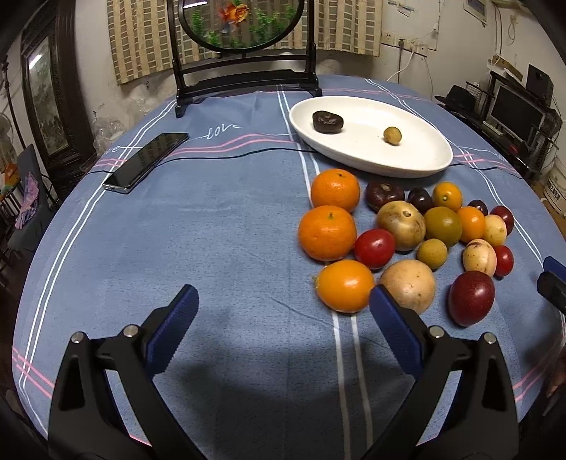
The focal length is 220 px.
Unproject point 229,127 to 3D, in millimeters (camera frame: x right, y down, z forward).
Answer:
(-83, -150, 305)

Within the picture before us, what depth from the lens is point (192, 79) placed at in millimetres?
923

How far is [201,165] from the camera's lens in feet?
0.855

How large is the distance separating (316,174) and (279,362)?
0.617ft

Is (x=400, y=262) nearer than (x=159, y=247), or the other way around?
(x=400, y=262)

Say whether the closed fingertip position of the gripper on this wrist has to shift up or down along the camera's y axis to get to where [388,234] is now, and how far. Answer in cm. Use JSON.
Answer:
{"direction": "up", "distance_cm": 2.7}

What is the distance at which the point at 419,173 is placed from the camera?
20.0 cm

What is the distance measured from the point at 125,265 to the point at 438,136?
1.496ft

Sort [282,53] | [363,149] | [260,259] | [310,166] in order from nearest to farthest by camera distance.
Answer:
[260,259], [310,166], [363,149], [282,53]

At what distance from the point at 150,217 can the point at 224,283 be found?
122 millimetres

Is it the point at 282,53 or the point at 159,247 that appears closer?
the point at 159,247

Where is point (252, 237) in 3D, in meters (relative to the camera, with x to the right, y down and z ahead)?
(-0.026, 0.011, 0.183)

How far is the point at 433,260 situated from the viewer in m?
0.141

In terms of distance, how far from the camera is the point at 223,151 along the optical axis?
280 millimetres

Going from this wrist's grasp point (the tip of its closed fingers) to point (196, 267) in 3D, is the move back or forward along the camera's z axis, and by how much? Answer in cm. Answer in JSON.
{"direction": "forward", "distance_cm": 3.3}

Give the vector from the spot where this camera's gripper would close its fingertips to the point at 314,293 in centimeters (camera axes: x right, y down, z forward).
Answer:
(2.3, 1.4, 1.8)

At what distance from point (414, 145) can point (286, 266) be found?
290mm

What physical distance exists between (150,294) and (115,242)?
88 mm

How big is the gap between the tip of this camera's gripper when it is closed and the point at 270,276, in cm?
3.0

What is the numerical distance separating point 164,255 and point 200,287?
5.0 centimetres

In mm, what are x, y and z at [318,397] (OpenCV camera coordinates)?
(21, 102, 97)

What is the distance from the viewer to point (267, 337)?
12.6 centimetres

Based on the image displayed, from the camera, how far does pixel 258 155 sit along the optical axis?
0.261m

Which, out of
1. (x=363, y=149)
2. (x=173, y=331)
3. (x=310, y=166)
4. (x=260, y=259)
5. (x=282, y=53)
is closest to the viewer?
(x=173, y=331)

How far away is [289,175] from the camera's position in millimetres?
238

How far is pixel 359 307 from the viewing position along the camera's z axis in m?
0.123

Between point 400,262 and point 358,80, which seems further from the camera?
point 358,80
